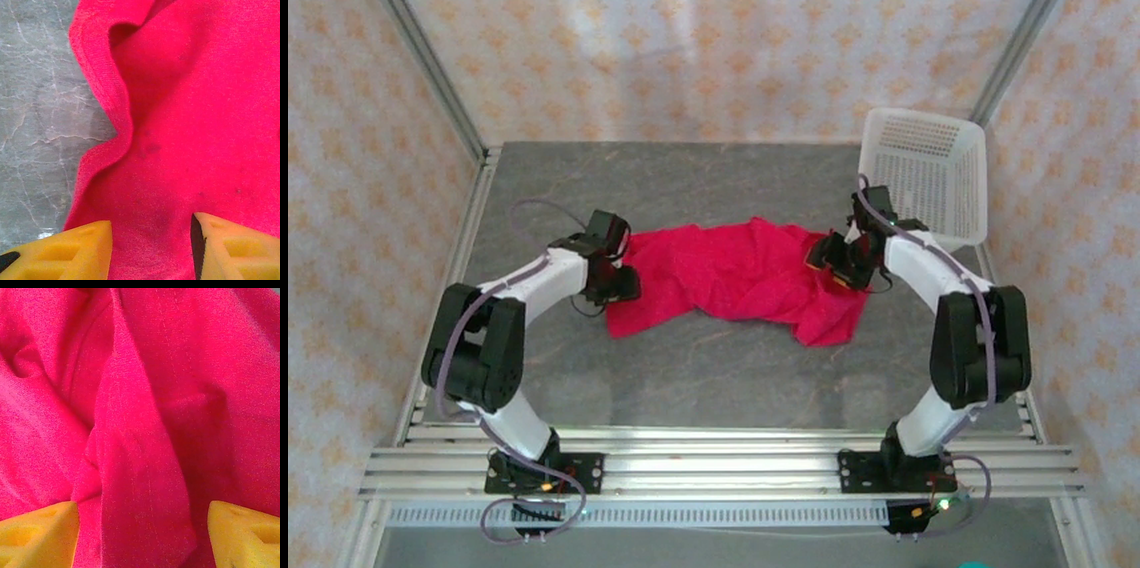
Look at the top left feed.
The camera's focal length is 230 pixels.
viewer distance to the curled hem at (x=107, y=99): 10.6 centimetres
the point at (x=153, y=146) distance from viewpoint: 11.1 centimetres
camera depth of the point at (x=142, y=127): 10.9 centimetres
distance camera to the point at (x=36, y=103): 10.6 centimetres
farther of the point at (x=46, y=226) and the point at (x=270, y=245): The point at (x=46, y=226)
the point at (x=60, y=160) distance from lens: 11.2 centimetres
lens-to-point at (x=138, y=216) distance: 11.5 centimetres
